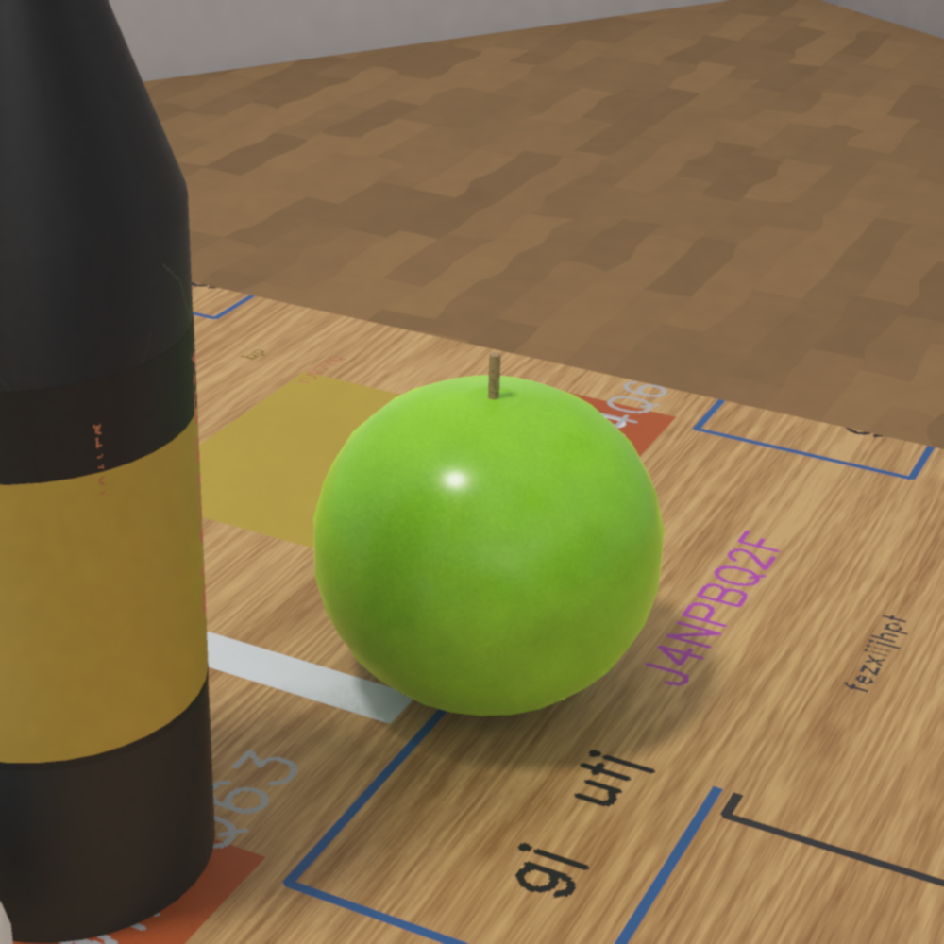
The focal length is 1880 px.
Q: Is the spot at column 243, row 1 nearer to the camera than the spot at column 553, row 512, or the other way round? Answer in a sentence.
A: It looks like the spot at column 553, row 512 is nearer.
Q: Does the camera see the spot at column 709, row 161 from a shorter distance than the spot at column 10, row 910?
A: No
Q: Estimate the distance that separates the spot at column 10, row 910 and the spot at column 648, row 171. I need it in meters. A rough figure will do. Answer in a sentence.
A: It's about 2.44 m.
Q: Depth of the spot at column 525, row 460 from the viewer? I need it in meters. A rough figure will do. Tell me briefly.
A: About 0.39 m.
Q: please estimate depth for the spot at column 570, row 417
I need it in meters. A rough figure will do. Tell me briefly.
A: Close to 0.40 m.
